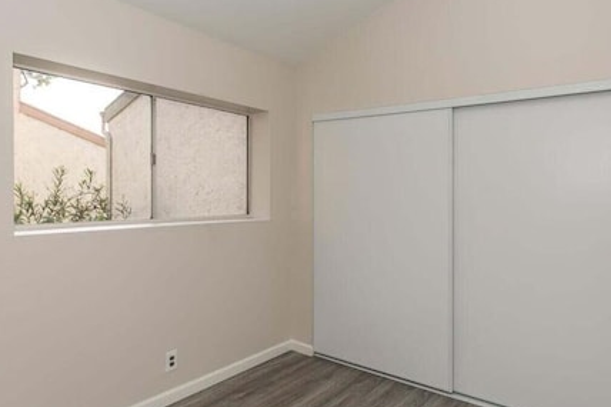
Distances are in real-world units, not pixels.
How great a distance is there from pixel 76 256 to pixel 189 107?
50.6 inches

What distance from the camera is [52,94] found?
8.11 feet

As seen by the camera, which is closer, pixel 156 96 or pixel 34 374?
pixel 34 374

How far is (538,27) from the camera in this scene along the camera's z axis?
92.1 inches

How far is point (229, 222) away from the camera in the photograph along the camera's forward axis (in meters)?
3.22

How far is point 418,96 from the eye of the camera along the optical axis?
287 centimetres

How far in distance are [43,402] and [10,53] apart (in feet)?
5.56

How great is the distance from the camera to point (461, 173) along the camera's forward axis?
270 centimetres

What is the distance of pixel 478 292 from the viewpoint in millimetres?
2660

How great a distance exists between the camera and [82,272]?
2430mm

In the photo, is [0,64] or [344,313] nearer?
[0,64]

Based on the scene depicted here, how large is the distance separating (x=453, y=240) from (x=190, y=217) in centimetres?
184

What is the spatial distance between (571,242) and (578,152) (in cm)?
50

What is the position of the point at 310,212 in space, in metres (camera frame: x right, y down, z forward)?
(0.06, 0.07, 3.58)

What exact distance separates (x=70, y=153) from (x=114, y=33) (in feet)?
2.37

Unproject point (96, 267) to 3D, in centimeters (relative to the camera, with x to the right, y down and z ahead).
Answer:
(-113, 34, 249)

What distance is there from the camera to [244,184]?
11.8 feet

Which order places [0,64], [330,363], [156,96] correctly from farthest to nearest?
[330,363] → [156,96] → [0,64]

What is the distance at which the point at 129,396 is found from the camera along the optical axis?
267 cm

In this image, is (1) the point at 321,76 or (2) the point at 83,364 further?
(1) the point at 321,76

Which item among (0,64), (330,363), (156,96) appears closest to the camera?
(0,64)

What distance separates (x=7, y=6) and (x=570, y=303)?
3.23 m

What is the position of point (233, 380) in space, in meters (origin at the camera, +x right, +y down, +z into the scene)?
(-0.50, 1.26, 3.20)
